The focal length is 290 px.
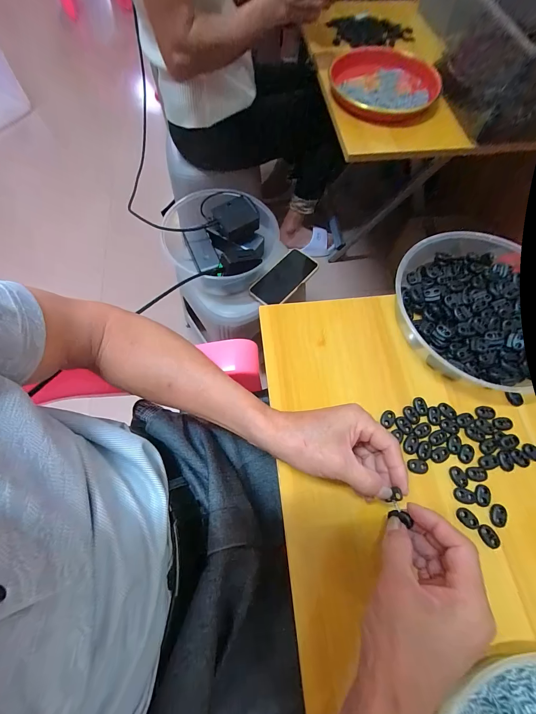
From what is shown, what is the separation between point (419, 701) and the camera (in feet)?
0.591

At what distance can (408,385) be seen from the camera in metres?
0.359

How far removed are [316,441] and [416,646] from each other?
144 mm

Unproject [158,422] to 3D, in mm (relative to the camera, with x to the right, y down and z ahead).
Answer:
(-133, 79, 356)

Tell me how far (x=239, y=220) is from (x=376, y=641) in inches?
25.96

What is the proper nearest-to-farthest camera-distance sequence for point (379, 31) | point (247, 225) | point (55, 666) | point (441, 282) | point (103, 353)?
point (55, 666) → point (103, 353) → point (441, 282) → point (247, 225) → point (379, 31)

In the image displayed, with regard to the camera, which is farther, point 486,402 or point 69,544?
point 486,402

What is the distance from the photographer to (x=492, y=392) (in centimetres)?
36.0

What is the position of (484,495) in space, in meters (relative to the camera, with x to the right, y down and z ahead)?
(0.231, 0.148, 0.313)

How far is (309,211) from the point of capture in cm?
98.7

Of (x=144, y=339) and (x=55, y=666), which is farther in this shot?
(x=144, y=339)

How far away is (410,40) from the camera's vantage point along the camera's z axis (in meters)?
0.780

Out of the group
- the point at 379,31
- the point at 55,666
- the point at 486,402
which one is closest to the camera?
the point at 55,666

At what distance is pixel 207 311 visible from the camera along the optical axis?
654 mm

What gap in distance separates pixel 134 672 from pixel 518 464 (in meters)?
0.419

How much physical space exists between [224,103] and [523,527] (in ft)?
2.935

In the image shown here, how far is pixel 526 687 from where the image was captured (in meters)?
0.239

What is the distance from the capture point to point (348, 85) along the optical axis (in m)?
0.628

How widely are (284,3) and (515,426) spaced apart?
0.883 metres

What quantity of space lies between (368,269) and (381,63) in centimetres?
56.9

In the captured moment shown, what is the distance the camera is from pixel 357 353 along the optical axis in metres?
0.379

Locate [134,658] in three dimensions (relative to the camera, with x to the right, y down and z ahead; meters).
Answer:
(-0.107, 0.242, 0.235)
